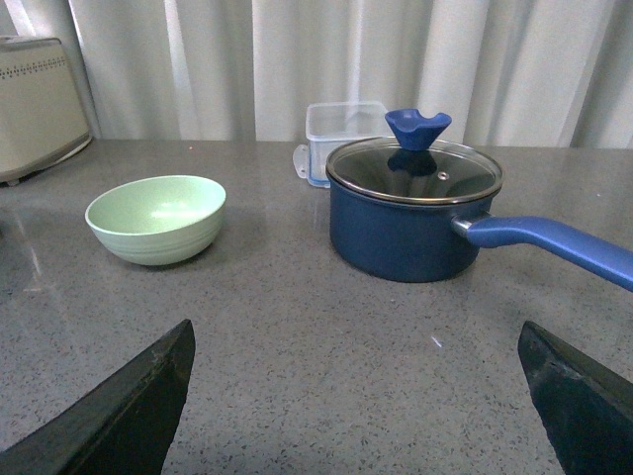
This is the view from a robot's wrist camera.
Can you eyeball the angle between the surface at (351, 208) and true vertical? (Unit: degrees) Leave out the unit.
6
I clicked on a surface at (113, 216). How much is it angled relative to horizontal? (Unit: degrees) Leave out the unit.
67
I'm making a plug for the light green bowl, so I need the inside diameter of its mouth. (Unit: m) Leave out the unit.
0.13
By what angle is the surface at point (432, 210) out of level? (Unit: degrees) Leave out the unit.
84
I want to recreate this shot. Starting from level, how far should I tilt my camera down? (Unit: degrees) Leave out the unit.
31
